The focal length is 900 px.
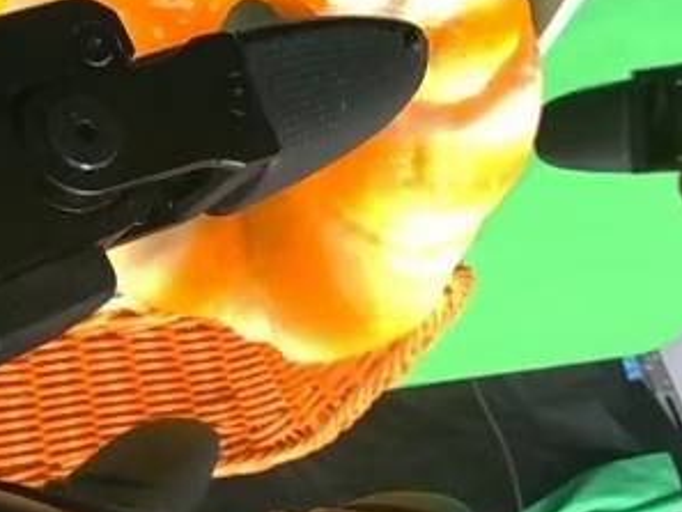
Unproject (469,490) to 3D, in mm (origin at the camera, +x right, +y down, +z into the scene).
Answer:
(150, 274, 1026)

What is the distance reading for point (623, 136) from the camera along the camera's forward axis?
0.235 m

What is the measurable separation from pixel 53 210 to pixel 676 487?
1.127 meters

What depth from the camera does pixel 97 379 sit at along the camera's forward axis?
399 mm

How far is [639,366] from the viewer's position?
116.7 cm

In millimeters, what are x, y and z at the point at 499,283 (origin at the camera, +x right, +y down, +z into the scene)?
(95, 18, 543)

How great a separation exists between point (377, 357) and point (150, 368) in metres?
0.114

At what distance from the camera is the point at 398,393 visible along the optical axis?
104.4cm

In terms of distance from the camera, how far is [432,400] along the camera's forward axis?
106.5 cm

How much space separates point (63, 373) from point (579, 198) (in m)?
0.274

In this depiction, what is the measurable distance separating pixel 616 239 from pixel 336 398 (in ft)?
0.672

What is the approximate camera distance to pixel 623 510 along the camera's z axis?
3.468 feet

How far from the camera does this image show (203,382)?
0.423 meters

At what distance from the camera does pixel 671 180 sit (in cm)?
48.7

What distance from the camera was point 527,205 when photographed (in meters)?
0.461

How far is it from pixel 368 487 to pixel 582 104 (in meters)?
0.791

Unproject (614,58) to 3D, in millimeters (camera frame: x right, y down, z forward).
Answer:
(109, -78, 370)

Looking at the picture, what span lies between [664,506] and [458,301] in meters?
0.802
